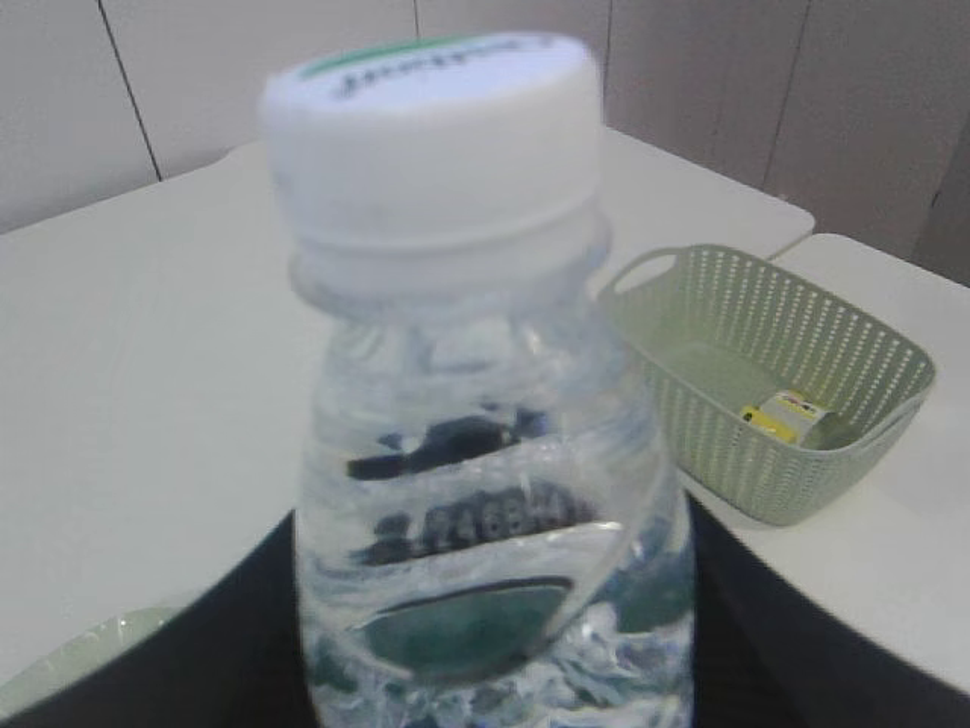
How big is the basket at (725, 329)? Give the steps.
Real span ≈ 25.2 cm
Edge pixels: (611, 282), (877, 459)
Span in the image = √((877 - 611)² + (459 - 282)²) = 320 px
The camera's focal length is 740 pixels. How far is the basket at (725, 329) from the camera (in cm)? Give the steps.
Distance from the camera = focal length · real span / span in the image = 740 · 25.2 / 320 = 58.3 cm
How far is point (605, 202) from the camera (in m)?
0.844
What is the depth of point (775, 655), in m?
0.073
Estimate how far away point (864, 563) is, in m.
0.481
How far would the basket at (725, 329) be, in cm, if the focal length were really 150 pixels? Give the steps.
Distance from the camera = focal length · real span / span in the image = 150 · 25.2 / 320 = 11.8 cm
